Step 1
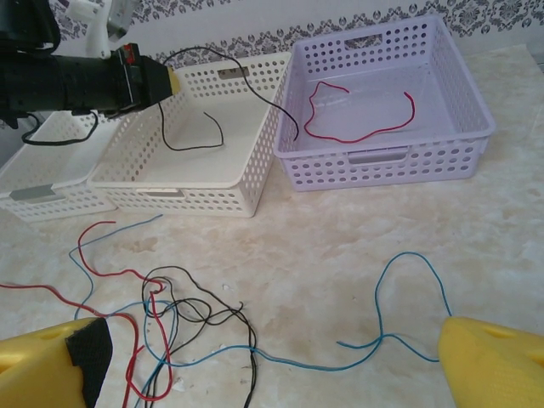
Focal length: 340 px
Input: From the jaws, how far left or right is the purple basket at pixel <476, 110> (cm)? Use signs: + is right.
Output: +24.7
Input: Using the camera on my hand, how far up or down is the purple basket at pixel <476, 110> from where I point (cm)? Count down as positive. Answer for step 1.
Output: -0.4
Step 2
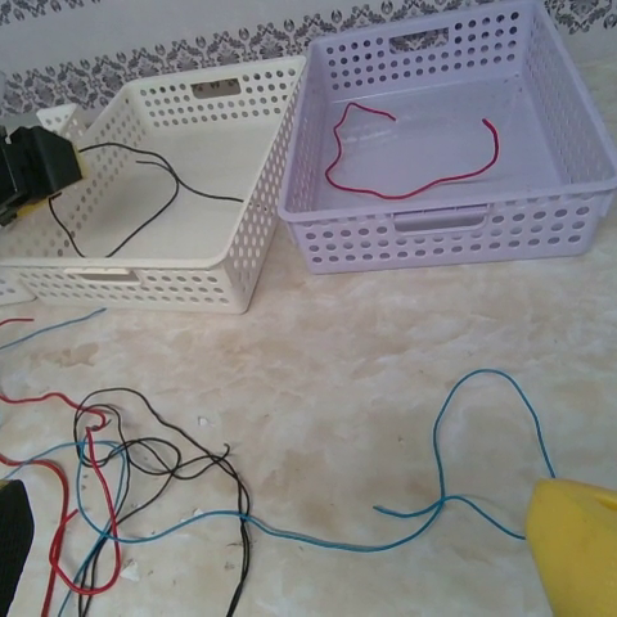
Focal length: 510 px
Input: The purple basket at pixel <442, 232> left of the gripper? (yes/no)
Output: No.
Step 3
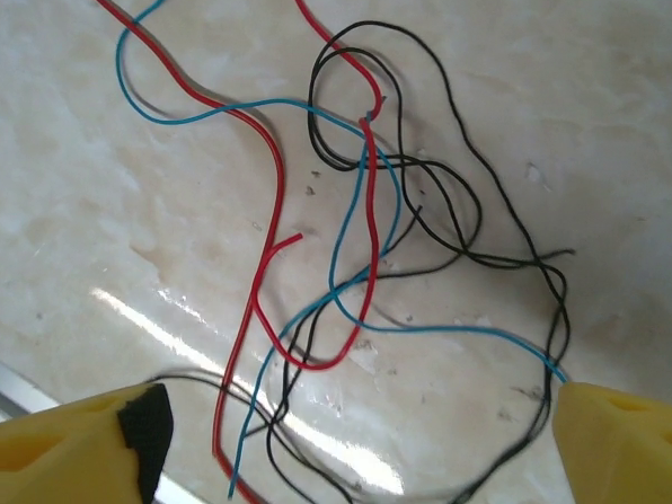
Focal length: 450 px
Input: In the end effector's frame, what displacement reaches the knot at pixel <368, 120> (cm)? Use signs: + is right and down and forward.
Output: [+0.4, -3.4, +13.2]
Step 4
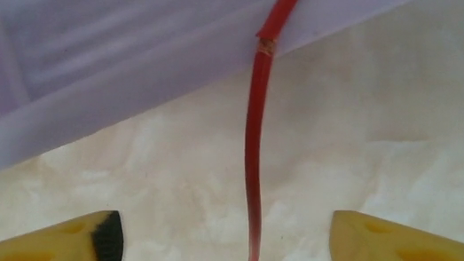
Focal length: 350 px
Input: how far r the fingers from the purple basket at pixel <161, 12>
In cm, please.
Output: 9.7
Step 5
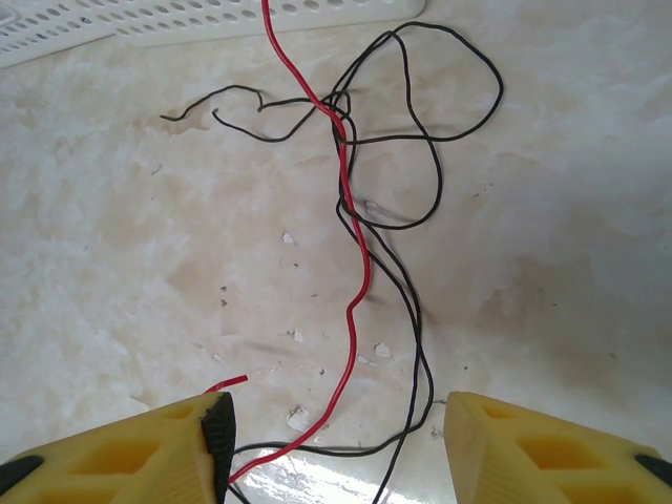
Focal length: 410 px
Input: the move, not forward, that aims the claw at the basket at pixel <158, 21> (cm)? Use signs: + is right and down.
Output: [-11.9, -9.5]
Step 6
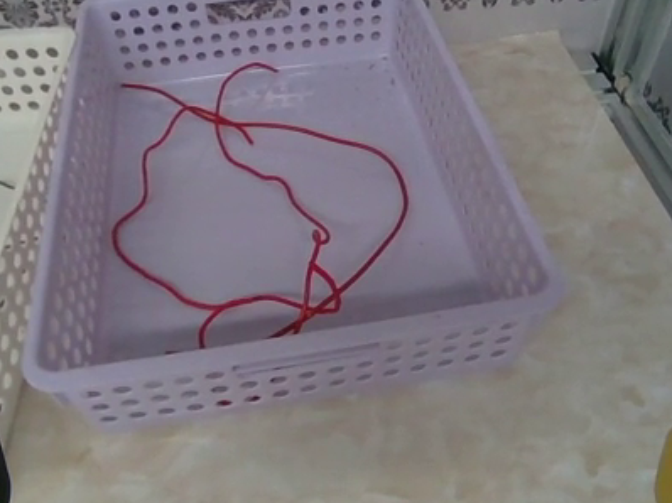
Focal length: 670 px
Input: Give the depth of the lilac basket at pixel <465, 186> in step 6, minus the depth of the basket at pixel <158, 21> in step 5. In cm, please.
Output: 15.0
